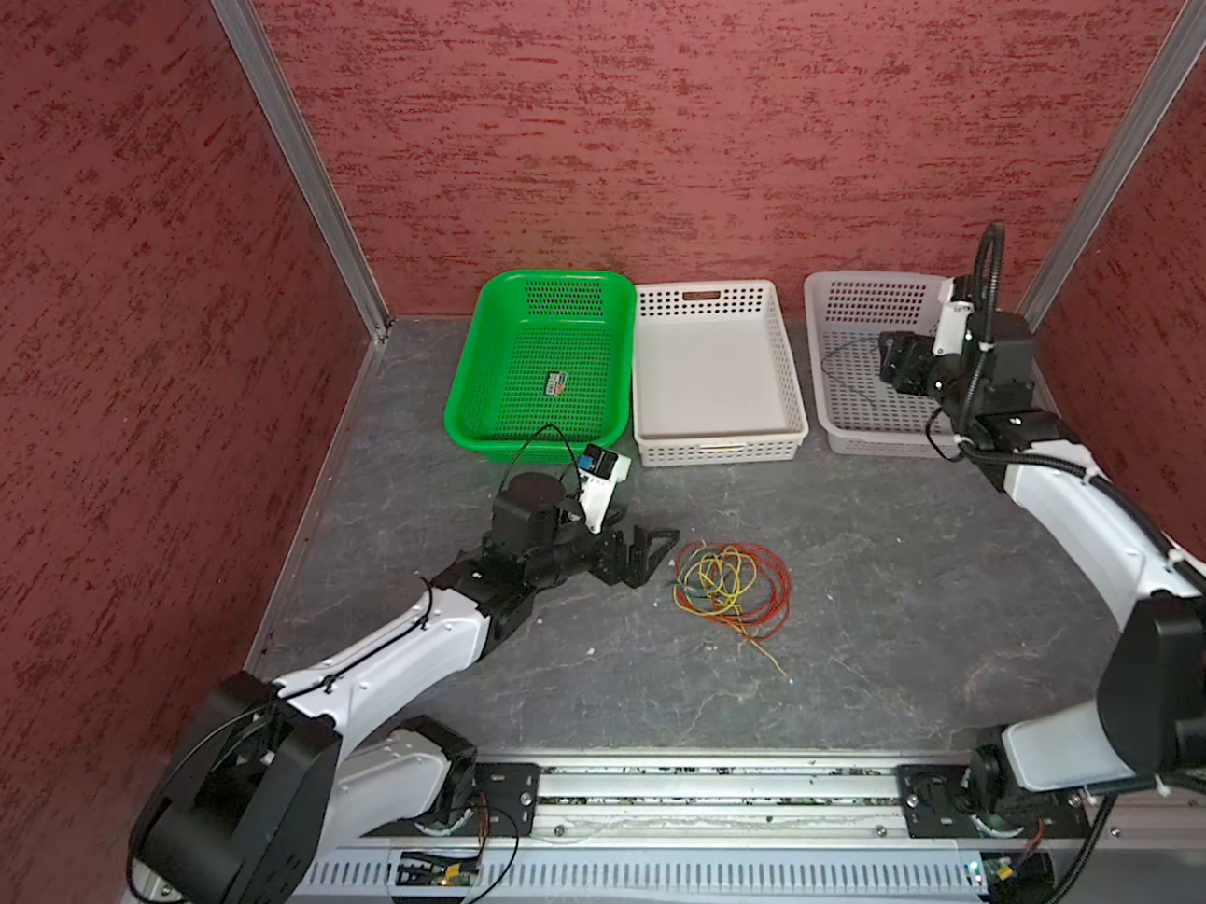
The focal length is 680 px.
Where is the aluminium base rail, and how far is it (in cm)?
(585, 802), 76.3 cm
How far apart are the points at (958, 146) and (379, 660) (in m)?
1.00
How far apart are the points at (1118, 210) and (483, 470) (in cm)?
105.8
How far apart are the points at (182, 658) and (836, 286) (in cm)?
106.7
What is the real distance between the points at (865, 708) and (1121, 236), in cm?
80.2
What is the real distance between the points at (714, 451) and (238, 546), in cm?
65.1
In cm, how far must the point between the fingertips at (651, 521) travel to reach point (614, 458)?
12.3
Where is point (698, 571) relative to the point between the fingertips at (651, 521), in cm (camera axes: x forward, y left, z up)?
7.7, -6.2, -8.3
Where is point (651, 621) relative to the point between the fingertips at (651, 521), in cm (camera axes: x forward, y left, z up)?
5.0, 0.2, -14.1
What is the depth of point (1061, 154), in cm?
102.8
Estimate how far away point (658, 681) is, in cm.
84.1
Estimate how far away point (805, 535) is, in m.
0.97
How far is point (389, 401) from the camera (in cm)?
113.9
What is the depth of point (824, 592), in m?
0.92
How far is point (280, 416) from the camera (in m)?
0.97
